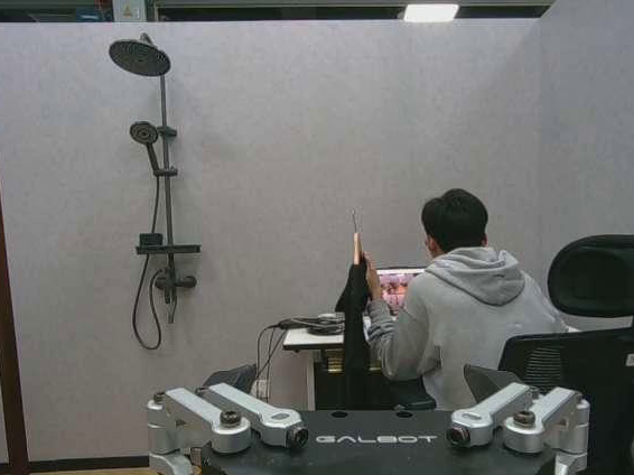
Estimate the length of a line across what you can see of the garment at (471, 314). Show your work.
Physical size ≈ 49.2 cm
Edges: (388, 378), (526, 274)
Size in pixels = √((526 − 388)² + (378 − 274)²) = 173 px
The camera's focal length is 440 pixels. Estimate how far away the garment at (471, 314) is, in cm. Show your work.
Distance from the camera = focal length × physical size / size in pixels = 440 × 49.2 / 173 = 125.1 cm
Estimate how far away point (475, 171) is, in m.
2.232
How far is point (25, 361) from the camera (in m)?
2.215
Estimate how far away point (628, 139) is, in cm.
158.2
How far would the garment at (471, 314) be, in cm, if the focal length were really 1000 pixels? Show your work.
Distance from the camera = focal length × physical size / size in pixels = 1000 × 49.2 / 173 = 284.4 cm
